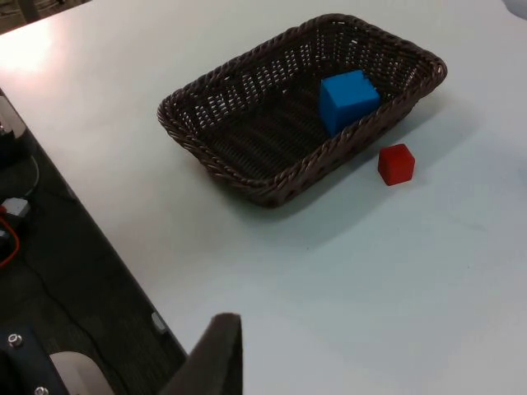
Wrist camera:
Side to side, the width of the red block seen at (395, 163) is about 4 cm.
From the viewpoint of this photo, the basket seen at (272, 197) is 47 cm away.
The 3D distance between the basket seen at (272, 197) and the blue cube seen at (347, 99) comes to 15 cm.
